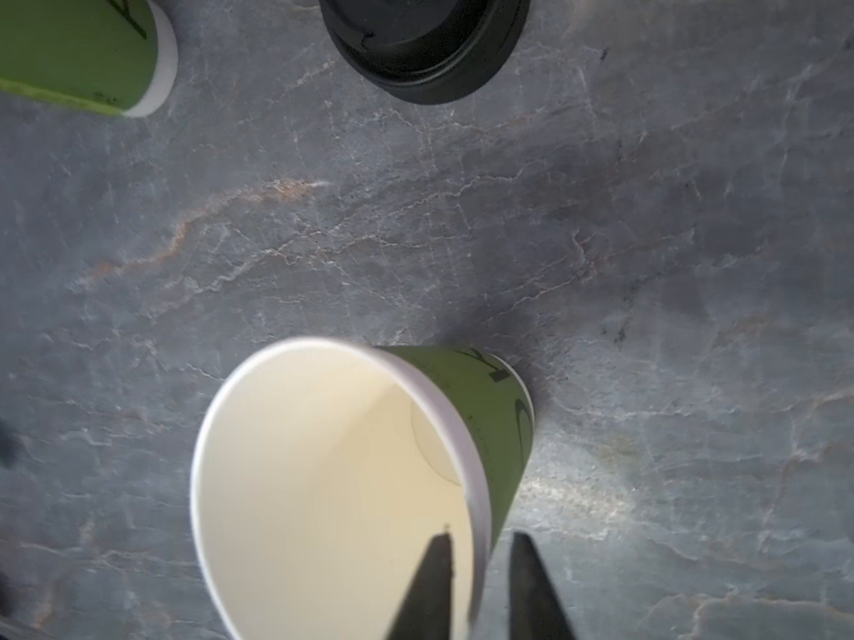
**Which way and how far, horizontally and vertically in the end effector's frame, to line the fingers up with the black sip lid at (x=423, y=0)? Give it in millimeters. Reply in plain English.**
In the gripper frame, pointing the fingers straight at the black sip lid at (x=423, y=0) calls for a shift of 19 mm left and 112 mm up.

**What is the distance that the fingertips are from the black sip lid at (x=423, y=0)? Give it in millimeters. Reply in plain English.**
From the end effector fingertips to the black sip lid at (x=423, y=0) it is 178 mm.

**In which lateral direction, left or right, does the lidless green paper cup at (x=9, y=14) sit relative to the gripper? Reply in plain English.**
Horizontally, the lidless green paper cup at (x=9, y=14) is offset from the gripper to the left.

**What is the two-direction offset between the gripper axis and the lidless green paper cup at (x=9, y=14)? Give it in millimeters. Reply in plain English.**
The in-plane displacement from the gripper axis to the lidless green paper cup at (x=9, y=14) amounts to 179 mm left and 108 mm up.

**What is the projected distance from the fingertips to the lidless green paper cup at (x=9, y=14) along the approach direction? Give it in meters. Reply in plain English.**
The remaining forward travel before the fingers are even with the lidless green paper cup at (x=9, y=14) is 0.138 m.

